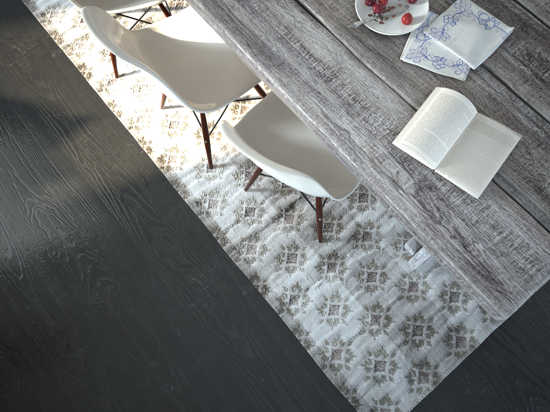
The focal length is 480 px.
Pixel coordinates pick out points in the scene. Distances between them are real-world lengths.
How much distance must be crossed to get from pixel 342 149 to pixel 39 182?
1.50 m

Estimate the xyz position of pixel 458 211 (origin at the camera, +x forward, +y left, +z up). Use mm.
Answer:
(1159, -448, -14)

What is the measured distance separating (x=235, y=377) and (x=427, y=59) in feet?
4.25

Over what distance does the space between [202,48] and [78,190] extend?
2.75 ft

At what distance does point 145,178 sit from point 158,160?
0.33 feet

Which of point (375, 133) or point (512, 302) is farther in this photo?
point (375, 133)

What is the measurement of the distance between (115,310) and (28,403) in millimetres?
459

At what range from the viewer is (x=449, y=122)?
1.20 meters

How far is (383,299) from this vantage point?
1.86 metres

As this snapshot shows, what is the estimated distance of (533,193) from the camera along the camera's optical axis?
1.17 metres

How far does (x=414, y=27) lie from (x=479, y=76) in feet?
0.73

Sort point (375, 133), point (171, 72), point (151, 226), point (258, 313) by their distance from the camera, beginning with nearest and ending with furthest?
1. point (375, 133)
2. point (171, 72)
3. point (258, 313)
4. point (151, 226)

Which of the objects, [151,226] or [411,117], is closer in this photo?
[411,117]

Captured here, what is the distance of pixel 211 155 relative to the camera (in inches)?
79.4

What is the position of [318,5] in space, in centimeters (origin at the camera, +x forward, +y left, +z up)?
(137, -12, 58)

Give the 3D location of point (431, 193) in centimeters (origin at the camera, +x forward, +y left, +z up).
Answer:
(118, -39, 3)

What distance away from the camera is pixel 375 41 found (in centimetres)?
133

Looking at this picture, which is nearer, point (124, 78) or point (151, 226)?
point (151, 226)

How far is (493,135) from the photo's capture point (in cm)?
120

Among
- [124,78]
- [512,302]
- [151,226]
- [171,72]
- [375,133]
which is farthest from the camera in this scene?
[124,78]

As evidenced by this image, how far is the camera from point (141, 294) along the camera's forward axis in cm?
192

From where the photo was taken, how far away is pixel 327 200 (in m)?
2.00

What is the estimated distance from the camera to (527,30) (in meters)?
1.31
